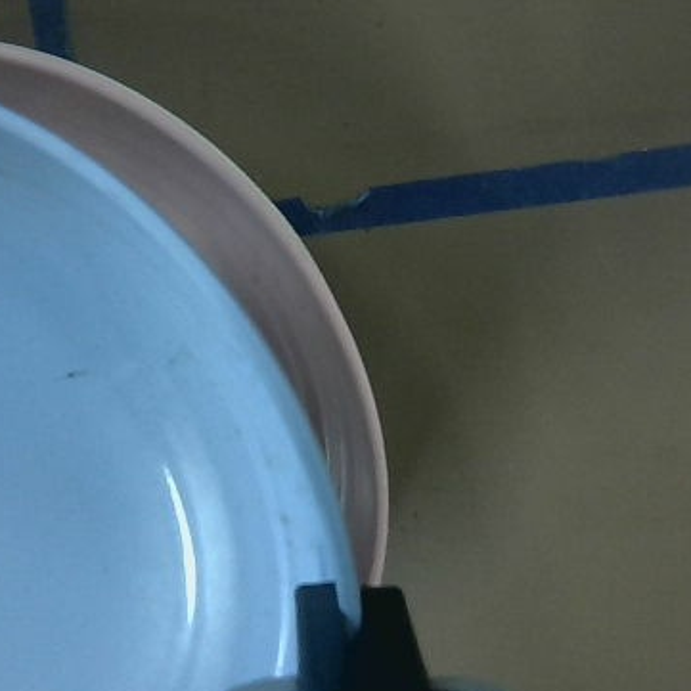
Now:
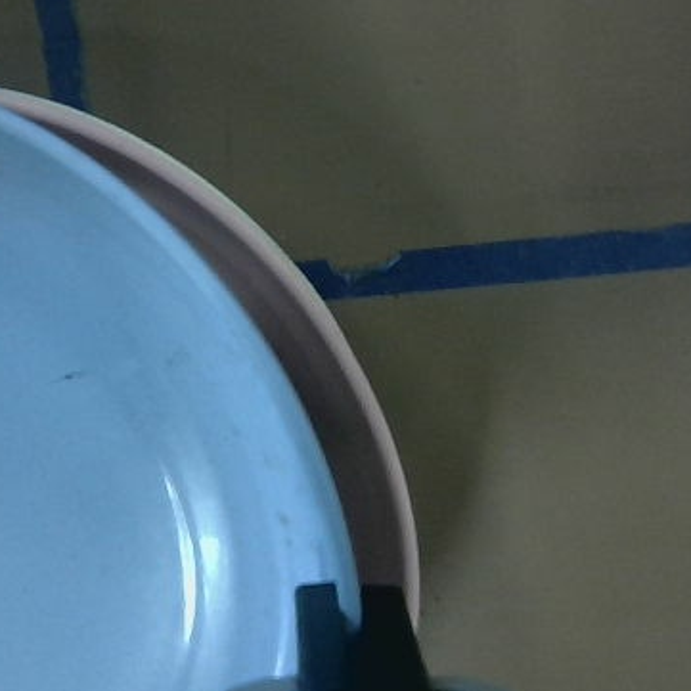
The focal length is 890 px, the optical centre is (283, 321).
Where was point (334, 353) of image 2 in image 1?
[309, 283]
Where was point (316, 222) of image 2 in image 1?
[291, 163]
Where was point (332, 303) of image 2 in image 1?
[308, 242]
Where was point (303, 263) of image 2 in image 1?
[280, 202]
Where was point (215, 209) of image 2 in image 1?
[194, 150]
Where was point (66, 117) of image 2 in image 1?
[52, 68]
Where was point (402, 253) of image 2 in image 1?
[372, 189]
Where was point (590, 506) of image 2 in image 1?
[556, 424]
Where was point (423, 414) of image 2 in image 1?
[397, 341]
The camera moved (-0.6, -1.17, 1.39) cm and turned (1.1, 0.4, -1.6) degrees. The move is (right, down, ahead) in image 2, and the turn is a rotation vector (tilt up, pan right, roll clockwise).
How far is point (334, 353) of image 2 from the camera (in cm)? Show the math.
Same point in image 1: (309, 283)
Lens distortion: small
Corrected for the turn = (309, 283) rotated by (-1.1, -0.4, 1.6) degrees = (304, 301)
Disparity in y = 301 − 353 = -52 px
Pixels from centre = 301 − 321 = -20 px
Depth = (focal length × move down − pixels from centre × move ahead) / disparity = (890 × (-1.17) − (-20) × 1.39) / (-52) = (-1041.3 − (-27.8)) / (-52) = -1013.5 / (-52) = 19.5 cm
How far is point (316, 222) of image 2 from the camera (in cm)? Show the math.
Same point in image 1: (291, 163)
Lens distortion: small
Corrected for the turn = (291, 163) rotated by (-1.1, -0.4, 1.6) degrees = (289, 181)
Disparity in y = 181 − 222 = -41 px
Pixels from centre = 181 − 321 = -140 px
Depth = (focal length × move down − pixels from centre × move ahead) / disparity = (890 × (-1.17) − (-140) × 1.39) / (-41) = (-1041.3 − (-194.6)) / (-41) = -846.7 / (-41) = 20.7 cm
